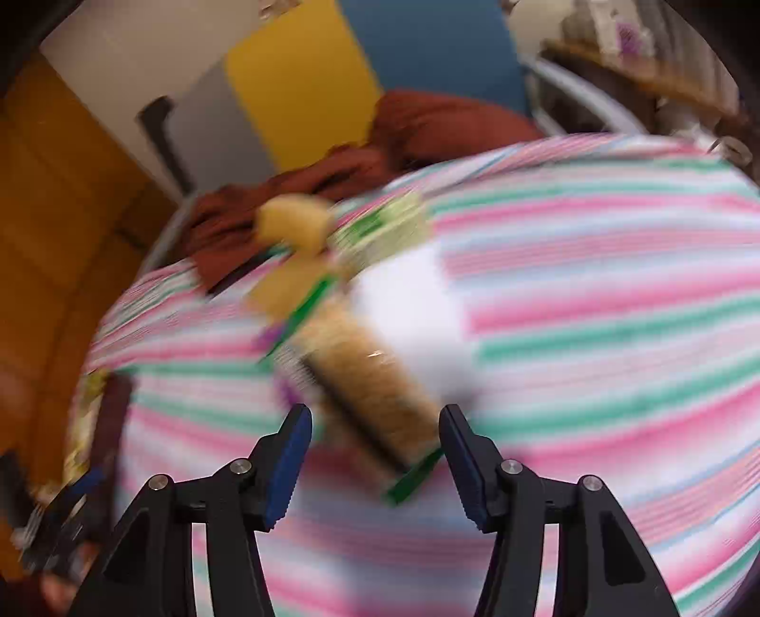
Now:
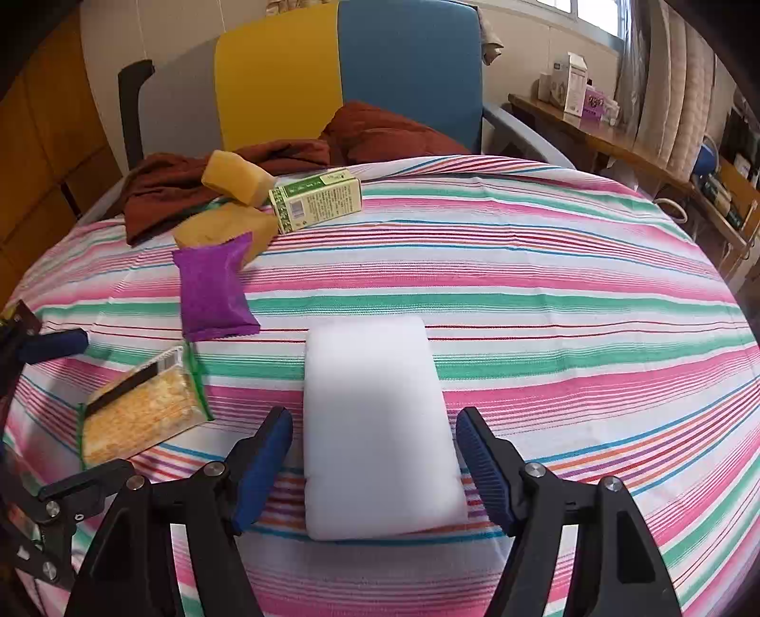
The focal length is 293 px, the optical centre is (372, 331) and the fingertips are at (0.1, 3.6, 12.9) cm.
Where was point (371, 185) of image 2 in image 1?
[438, 199]
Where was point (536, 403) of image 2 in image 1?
[612, 454]
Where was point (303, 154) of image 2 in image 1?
[358, 176]
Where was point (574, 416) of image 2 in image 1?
[645, 463]
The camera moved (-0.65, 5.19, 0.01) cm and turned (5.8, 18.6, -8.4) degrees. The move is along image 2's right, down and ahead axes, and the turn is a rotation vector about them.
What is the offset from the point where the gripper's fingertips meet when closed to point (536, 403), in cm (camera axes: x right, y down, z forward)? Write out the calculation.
Same point in image 1: (612, 454)
Lens distortion: too large to triangulate
Depth by eye ~ 12.6 cm
Right of the camera ~ 8.1 cm
Down from the camera ~ 3.6 cm
From the fingertips = (right, down, depth) - fingertips = (8.1, 3.6, 12.6) - (0.1, 3.6, 12.9) = (8.0, 0.0, -0.3) cm
Would the fingertips close on that exact spot? no
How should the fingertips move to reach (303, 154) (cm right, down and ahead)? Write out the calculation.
Same point in image 1: (358, 176)
Lens distortion: too large to triangulate
Depth by eye ~ 25.9 cm
Right of the camera ~ -7.3 cm
Down from the camera ~ -18.5 cm
From the fingertips = (right, down, depth) - fingertips = (-7.3, -18.5, 25.9) - (0.1, 3.6, 12.9) = (-7.4, -22.1, 13.0) cm
Would the fingertips close on that exact spot? no
